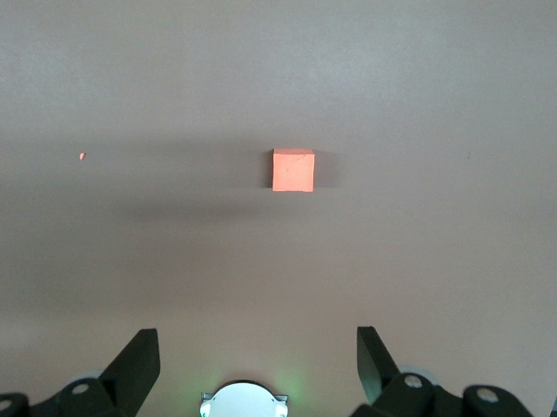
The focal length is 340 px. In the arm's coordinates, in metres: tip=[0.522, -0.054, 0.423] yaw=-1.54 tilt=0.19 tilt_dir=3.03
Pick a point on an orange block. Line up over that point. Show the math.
Orange block: at (292, 169)
Going straight down, the gripper lands at: (277, 175)
Offset right in the image ~ 0.024 m
Offset up in the image ~ 0.009 m
Image right, in the arm's axes = (cos(yaw), sin(yaw)) = (cos(-1.54), sin(-1.54)) = (0.031, -1.000)
Image up, in the arm's axes = (-sin(yaw), cos(yaw)) = (1.000, 0.031)
Move = offset right * image right + offset up * image up = 0.024 * (0.031, -1.000) + 0.009 * (1.000, 0.031) = (0.010, -0.024) m
New position = tip + move = (0.522, -0.054) + (0.010, -0.024) = (0.532, -0.078) m
Distance to move = sqrt(0.010**2 + (-0.024)**2) = 0.026 m
Lined up before the move (within 0.02 m)? 0.026 >= 0.02, so no
